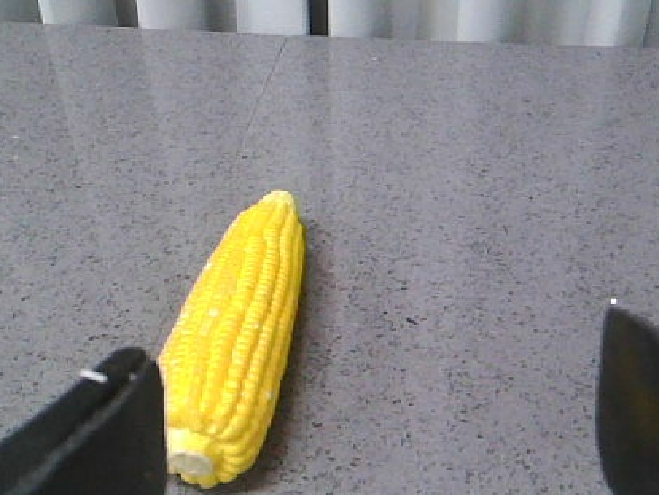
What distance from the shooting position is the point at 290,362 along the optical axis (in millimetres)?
380

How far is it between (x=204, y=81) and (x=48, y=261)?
0.230 meters

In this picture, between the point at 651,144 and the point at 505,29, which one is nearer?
the point at 651,144

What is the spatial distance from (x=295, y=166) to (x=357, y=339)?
166mm

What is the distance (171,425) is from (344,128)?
0.996 feet

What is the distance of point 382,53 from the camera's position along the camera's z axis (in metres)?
0.660

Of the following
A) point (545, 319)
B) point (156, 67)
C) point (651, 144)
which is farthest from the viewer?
point (156, 67)

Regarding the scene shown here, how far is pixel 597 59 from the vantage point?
2.116 ft

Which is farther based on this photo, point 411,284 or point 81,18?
point 81,18

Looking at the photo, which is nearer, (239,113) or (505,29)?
(239,113)

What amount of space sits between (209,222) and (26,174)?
0.135m

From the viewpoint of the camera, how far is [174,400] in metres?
0.305

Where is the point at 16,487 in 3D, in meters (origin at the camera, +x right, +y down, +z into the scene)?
(-0.030, 0.023, 0.081)

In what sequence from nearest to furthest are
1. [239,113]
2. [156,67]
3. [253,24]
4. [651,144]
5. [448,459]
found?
[448,459], [651,144], [239,113], [156,67], [253,24]

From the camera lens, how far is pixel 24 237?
46.0cm

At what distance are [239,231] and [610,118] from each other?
0.316 meters

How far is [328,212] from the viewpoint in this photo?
476mm

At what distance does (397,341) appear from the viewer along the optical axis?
38.9 cm

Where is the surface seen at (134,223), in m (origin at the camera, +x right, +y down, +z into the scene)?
(-0.115, -0.015, 0.470)

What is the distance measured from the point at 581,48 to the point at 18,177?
1.523 ft

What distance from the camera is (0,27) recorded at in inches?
27.98

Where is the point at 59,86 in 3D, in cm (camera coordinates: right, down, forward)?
(-20.9, -12.5, 61.6)

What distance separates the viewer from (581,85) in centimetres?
60.9
